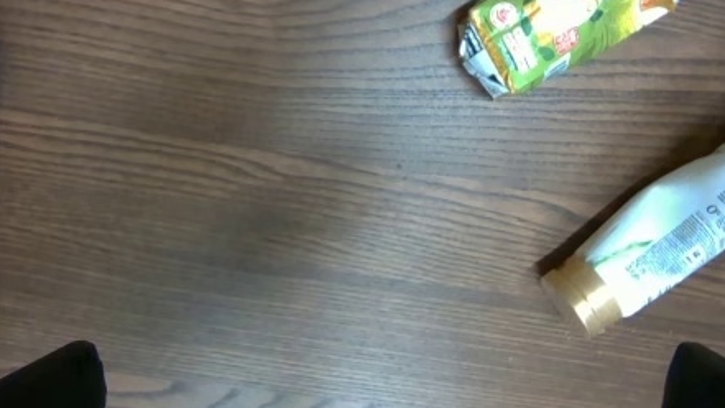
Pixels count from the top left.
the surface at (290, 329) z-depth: 363 mm
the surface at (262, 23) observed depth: 325 mm
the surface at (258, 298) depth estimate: 358 mm
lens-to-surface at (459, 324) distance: 369 mm
